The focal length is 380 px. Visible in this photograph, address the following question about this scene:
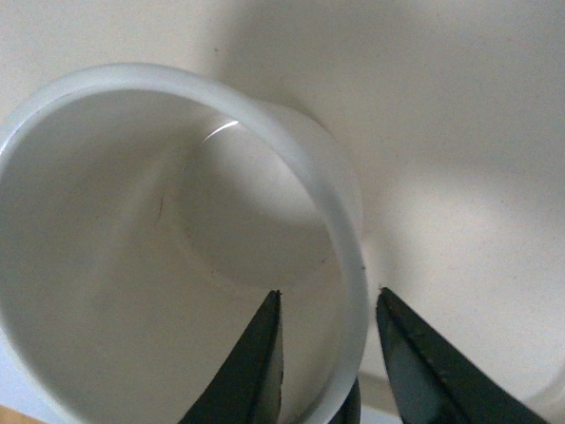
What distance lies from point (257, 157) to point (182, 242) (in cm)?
4.9

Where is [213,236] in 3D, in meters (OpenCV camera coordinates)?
(-0.030, 0.011, 0.166)

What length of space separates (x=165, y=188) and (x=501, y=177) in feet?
0.431

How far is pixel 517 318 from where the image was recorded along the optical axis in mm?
151

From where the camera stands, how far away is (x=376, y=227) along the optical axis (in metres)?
0.156

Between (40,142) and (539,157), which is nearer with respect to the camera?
(40,142)

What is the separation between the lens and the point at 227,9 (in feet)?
0.497

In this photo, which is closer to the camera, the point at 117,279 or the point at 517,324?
the point at 117,279

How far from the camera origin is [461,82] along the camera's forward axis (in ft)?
0.449

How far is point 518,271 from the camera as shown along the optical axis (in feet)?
0.480

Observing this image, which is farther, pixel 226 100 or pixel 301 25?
pixel 301 25

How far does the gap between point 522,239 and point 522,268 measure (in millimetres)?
12

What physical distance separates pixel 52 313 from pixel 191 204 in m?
0.078

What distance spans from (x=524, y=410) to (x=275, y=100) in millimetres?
129

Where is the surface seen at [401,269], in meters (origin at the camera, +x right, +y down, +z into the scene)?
(0.049, 0.024, 0.157)

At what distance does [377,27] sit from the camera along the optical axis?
0.139 metres

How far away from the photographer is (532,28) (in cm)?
12.9

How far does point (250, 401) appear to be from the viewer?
64 millimetres

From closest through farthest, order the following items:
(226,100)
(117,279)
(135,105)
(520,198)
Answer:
(226,100)
(135,105)
(117,279)
(520,198)

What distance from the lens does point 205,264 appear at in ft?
0.546

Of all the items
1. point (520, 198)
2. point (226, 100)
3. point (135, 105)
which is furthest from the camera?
point (520, 198)

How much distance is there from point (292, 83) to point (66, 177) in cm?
9.2

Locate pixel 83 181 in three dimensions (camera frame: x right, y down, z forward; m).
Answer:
(-0.054, -0.008, 0.102)
